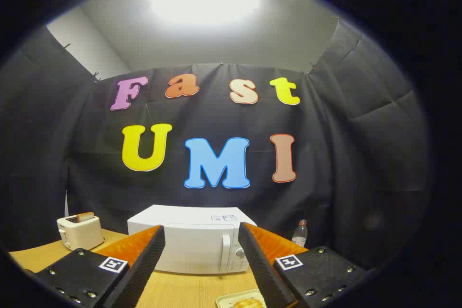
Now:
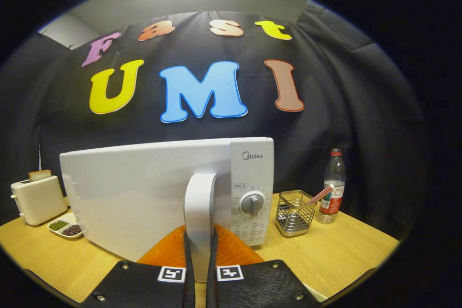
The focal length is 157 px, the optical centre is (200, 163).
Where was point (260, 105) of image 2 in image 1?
[260, 177]
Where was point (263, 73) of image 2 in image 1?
[267, 149]
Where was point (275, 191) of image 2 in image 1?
hidden
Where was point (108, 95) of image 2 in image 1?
[141, 155]
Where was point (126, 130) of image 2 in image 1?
[156, 187]
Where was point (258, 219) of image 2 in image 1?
[244, 259]
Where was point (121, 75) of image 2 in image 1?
[151, 136]
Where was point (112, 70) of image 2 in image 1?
[143, 127]
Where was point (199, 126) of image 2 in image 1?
[213, 193]
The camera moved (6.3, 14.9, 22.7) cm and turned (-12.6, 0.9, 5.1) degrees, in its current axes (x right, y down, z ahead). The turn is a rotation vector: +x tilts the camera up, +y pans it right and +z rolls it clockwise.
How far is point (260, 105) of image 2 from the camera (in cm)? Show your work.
In image 1: (260, 177)
Lens distortion: too large to triangulate
Depth by eye ≈ 53.7 cm
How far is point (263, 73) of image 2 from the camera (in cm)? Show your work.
In image 1: (267, 149)
Lens distortion: too large to triangulate
Depth by eye ≈ 51.9 cm
